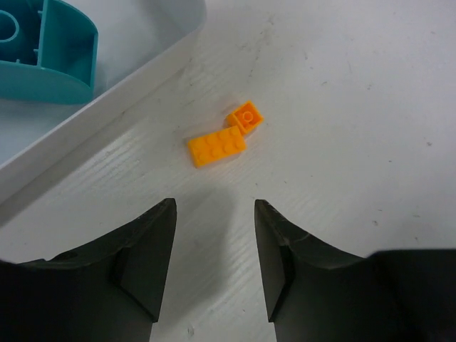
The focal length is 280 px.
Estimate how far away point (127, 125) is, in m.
0.16
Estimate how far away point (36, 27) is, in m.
0.11
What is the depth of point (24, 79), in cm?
11.3
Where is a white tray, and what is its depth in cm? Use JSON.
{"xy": [147, 35], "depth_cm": 16.4}
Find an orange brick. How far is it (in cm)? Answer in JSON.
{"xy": [211, 147], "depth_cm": 16.2}
